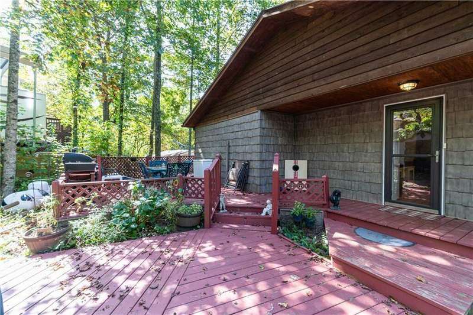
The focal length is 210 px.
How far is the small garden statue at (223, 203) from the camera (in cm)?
444.5
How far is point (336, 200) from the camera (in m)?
4.07
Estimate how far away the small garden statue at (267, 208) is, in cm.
412.9
